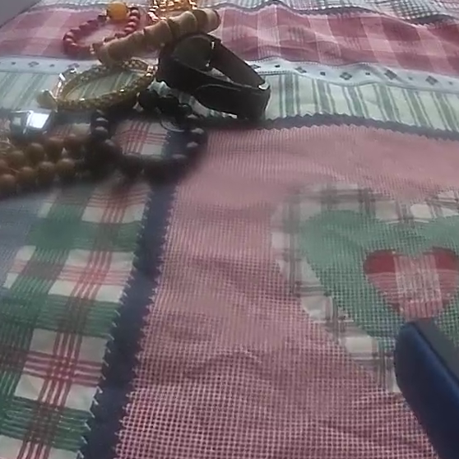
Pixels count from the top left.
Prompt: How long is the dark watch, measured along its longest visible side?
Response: about 70 mm

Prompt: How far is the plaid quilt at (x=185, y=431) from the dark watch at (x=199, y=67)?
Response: about 217 mm

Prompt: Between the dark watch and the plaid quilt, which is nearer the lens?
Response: the plaid quilt

